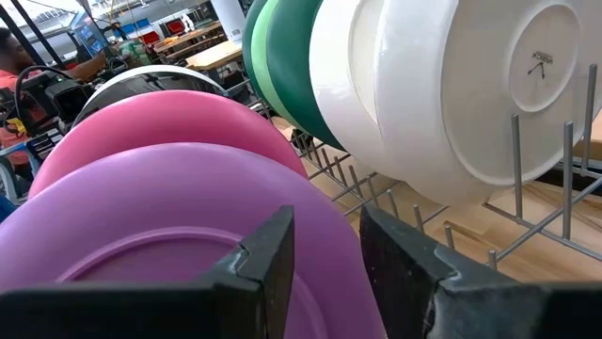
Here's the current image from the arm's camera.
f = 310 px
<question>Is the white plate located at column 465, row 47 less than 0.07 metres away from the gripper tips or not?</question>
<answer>no</answer>
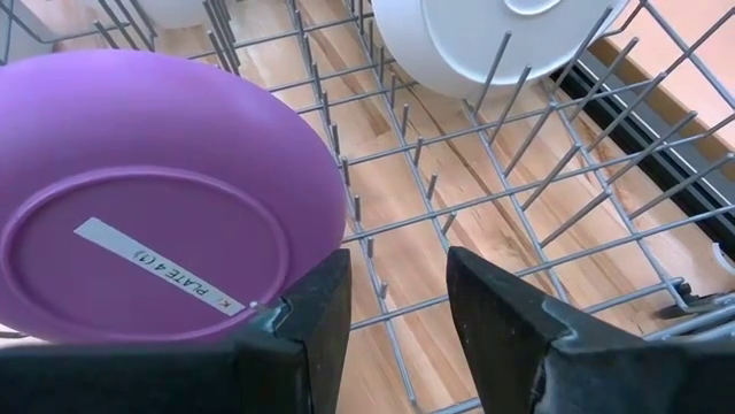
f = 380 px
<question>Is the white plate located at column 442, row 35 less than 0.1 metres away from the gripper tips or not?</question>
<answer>no</answer>
